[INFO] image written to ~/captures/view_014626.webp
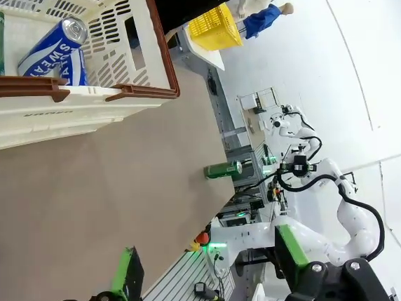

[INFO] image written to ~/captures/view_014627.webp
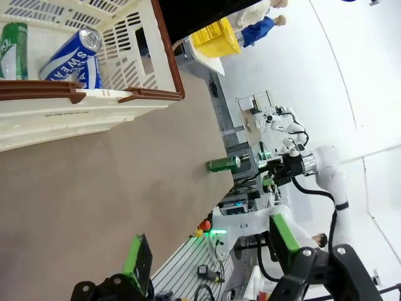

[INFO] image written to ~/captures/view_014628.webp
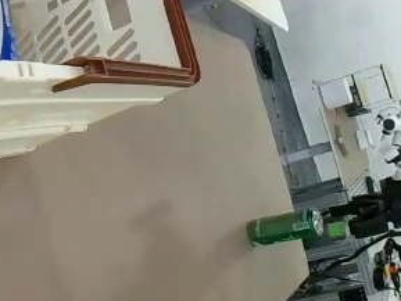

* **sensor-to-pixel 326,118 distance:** 2.6 m
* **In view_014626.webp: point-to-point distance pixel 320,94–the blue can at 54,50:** 4.2 m
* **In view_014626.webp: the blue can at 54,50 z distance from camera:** 0.3 m
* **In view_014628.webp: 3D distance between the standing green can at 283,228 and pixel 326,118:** 1.8 m
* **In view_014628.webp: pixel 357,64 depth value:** 4.2 m
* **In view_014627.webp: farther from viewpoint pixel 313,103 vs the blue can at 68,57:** pixel 313,103
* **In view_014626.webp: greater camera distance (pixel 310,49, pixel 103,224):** pixel 310,49
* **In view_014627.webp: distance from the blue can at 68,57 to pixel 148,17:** 0.2 m
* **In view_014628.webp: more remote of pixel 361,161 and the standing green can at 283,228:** pixel 361,161
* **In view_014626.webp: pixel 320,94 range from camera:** 3.8 m
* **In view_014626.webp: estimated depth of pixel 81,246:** 0.4 m
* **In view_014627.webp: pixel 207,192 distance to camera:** 0.9 m
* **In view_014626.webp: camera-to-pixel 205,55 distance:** 1.3 m
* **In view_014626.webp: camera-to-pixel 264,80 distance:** 4.1 m
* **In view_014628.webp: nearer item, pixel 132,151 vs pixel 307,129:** pixel 132,151
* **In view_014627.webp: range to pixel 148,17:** 0.4 m
